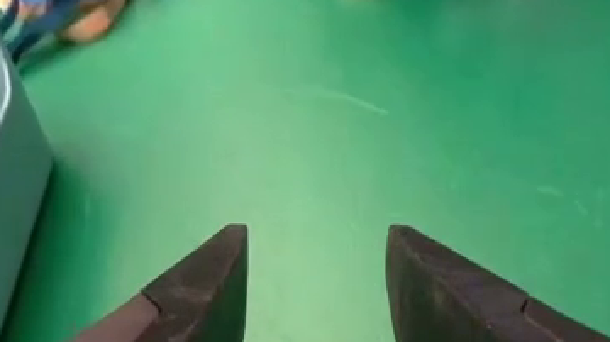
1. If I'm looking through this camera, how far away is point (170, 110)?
It's about 37.8 centimetres away.
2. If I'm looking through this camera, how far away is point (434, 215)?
It's about 28.7 centimetres away.
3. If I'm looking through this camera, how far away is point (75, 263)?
It's about 30.2 centimetres away.
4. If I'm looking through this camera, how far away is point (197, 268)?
It's about 8.0 centimetres away.
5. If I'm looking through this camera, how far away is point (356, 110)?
It's about 34.9 centimetres away.
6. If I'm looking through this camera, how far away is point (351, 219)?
It's about 29.4 centimetres away.
